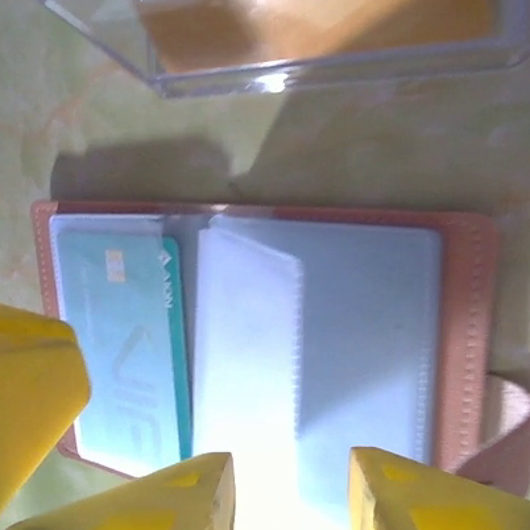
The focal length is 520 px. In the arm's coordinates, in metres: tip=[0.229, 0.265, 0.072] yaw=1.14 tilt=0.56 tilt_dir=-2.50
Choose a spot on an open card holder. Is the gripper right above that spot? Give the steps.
Open card holder: pixel (466, 339)
Spot straight below the gripper: (378, 382)
Gap right in the picture: about 0.020 m
Gap up in the picture: about 0.011 m
Picture right, in the arm's axes = (cos(yaw), sin(yaw)) = (cos(1.14), sin(1.14)) = (0.418, 0.909)
Picture up, in the arm's axes = (-sin(yaw), cos(yaw)) = (-0.909, 0.418)
Move = gap right * picture right + gap up * picture up = 0.020 * (0.418, 0.909) + 0.011 * (-0.909, 0.418) = (-0.002, 0.023) m
Target = tip + move = (0.229, 0.265) + (-0.002, 0.023) = (0.227, 0.288) m
Length of the move = sqrt((-0.002)^2 + 0.023^2) = 0.023 m
Lined up (within 0.02 m)? 0.023 >= 0.02, so no
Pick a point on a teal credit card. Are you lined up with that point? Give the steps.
Teal credit card: pixel (127, 352)
Spot straight below the gripper: (378, 382)
Gap right in the picture: about -0.087 m
Gap up in the picture: about -0.004 m
Picture right, in the arm's axes = (cos(yaw), sin(yaw)) = (cos(1.14), sin(1.14)) = (0.418, 0.909)
Picture up, in the arm's axes = (-sin(yaw), cos(yaw)) = (-0.909, 0.418)
Move = gap right * picture right + gap up * picture up = -0.087 * (0.418, 0.909) + (-0.004) * (-0.909, 0.418) = (-0.033, -0.081) m
Target = tip + move = (0.229, 0.265) + (-0.033, -0.081) = (0.196, 0.184) m
Length of the move = sqrt((-0.033)^2 + (-0.081)^2) = 0.087 m
Lined up (within 0.02 m)? 0.087 >= 0.02, so no
